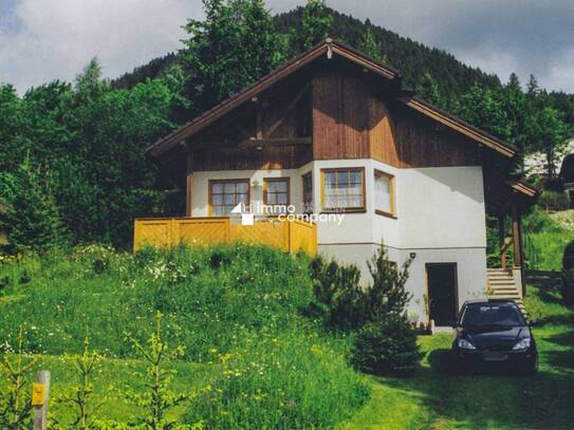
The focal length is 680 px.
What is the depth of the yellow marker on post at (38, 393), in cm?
760.9
